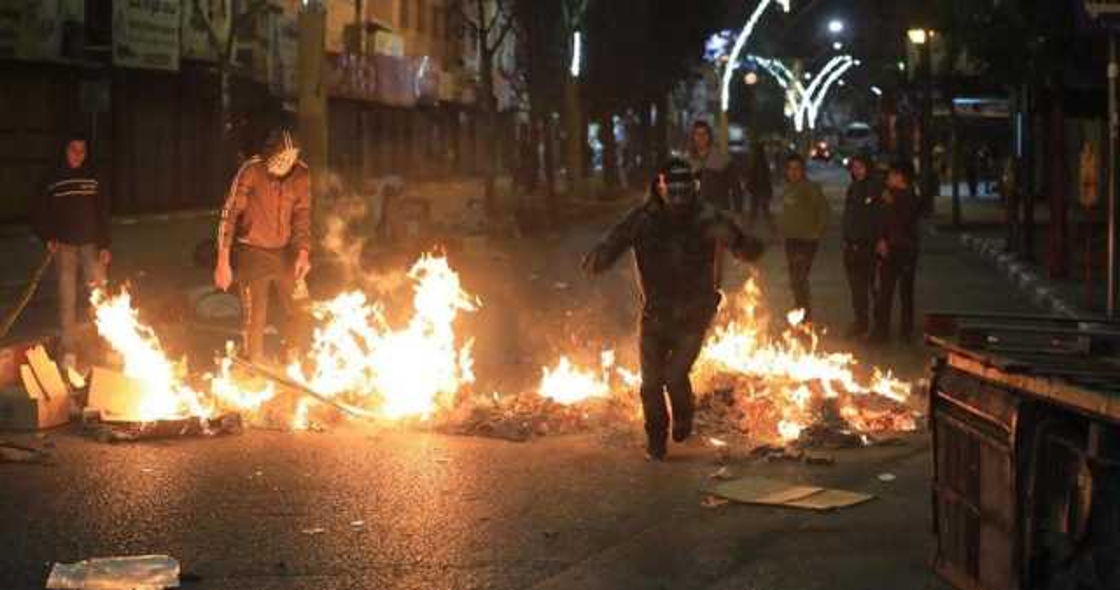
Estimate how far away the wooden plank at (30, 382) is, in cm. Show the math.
Edge pixels: (20, 365), (39, 399)
True size ≈ 24.3 cm
Apparent size = √((39 - 20)² + (399 - 365)²) = 39 px
Focal length ≈ 1650 px
Depth = focal length × true size / apparent size = 1650 × 24.3 / 39 = 1028.1 cm
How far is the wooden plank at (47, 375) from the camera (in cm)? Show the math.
Edge pixels: (33, 346), (60, 398)
True size ≈ 36.5 cm
Apparent size = √((60 - 33)² + (398 - 346)²) = 59 px
Depth = focal length × true size / apparent size = 1650 × 36.5 / 59 = 1020.8 cm
